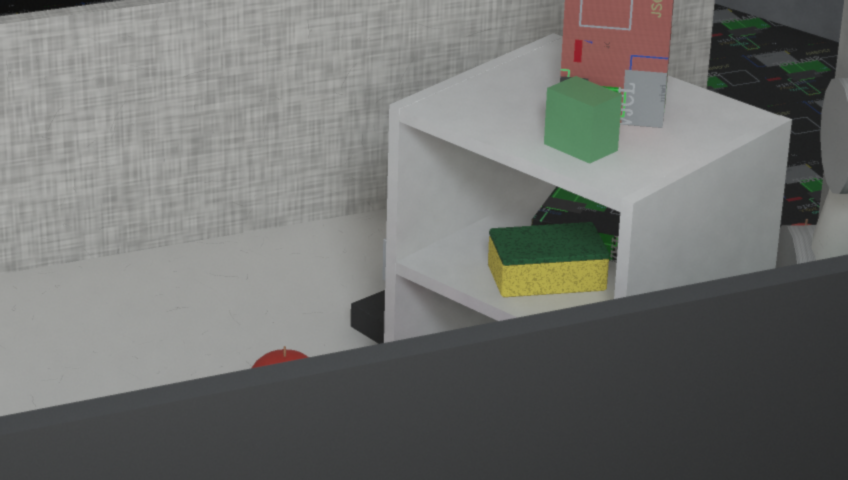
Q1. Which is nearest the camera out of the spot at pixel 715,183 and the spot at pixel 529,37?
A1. The spot at pixel 715,183.

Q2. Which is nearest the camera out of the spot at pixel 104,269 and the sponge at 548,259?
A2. The sponge at 548,259.

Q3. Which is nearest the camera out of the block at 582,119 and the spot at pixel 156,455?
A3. The spot at pixel 156,455.

